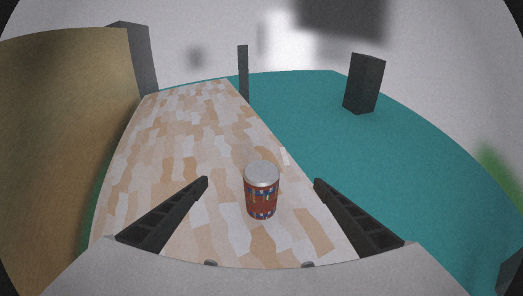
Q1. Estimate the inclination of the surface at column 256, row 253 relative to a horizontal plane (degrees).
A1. Approx. 0 degrees

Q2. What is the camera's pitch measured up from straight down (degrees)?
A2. Approx. 52 degrees

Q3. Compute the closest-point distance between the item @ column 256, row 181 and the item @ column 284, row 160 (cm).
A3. Approx. 12.2 cm

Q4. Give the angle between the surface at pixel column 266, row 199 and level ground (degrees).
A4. Approx. 90 degrees

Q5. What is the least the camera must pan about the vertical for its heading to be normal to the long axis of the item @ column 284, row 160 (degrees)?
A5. Approx. 84 degrees

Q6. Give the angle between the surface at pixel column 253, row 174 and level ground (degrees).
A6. Approx. 0 degrees

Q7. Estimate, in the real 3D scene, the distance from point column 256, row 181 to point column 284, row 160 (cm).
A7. Approx. 23.2 cm

